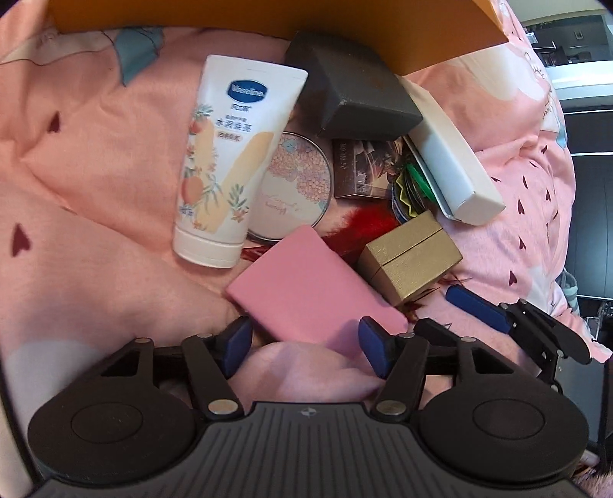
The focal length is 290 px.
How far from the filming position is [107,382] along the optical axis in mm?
59

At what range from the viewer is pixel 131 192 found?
130 mm

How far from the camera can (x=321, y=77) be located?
0.452ft

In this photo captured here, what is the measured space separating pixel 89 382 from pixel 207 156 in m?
0.116

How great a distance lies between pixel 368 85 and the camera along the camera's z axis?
14.9 centimetres

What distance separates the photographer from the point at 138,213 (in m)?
0.136

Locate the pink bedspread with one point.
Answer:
[96, 153]

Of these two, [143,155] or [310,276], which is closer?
[143,155]

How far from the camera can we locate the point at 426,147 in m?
0.190

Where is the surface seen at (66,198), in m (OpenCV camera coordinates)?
(-0.133, -0.032, 0.114)

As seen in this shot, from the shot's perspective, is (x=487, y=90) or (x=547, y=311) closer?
(x=547, y=311)

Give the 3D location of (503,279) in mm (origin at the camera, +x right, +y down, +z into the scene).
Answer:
(169, 20, 205)

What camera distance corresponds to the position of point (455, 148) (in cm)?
18.6

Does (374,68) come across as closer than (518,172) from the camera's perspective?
Yes

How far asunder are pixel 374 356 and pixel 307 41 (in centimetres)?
18.1

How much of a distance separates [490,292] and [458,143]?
128 millimetres

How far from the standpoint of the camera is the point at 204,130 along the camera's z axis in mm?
132

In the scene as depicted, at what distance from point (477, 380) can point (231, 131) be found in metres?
0.146
